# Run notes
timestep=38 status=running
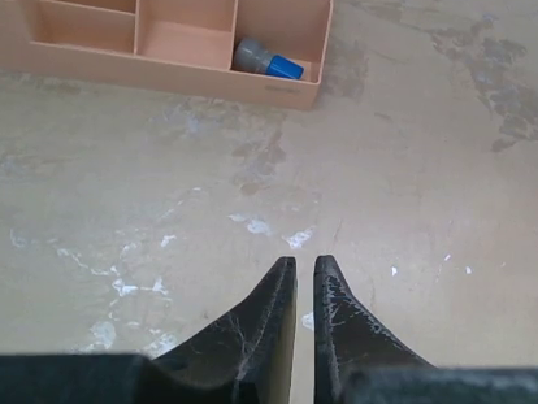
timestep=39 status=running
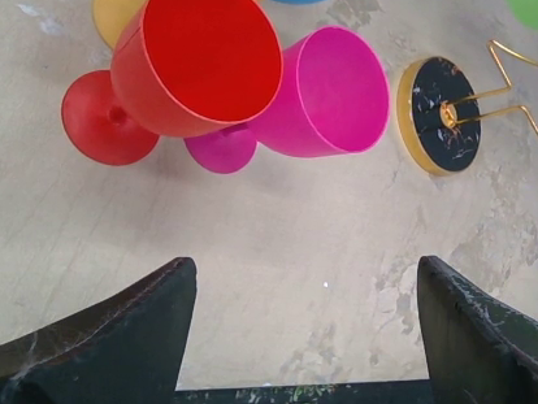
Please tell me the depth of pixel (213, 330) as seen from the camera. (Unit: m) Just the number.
0.443

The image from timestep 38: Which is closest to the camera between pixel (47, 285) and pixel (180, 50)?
pixel (47, 285)

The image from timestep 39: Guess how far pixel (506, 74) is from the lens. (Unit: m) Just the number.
0.761

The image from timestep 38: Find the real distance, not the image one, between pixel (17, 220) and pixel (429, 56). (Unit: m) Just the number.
0.434

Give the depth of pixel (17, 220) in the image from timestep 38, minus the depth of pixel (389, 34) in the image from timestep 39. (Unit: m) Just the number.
-0.187

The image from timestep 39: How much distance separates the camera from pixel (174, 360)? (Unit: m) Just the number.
0.133

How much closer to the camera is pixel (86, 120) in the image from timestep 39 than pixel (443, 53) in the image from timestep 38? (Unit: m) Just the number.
0.161

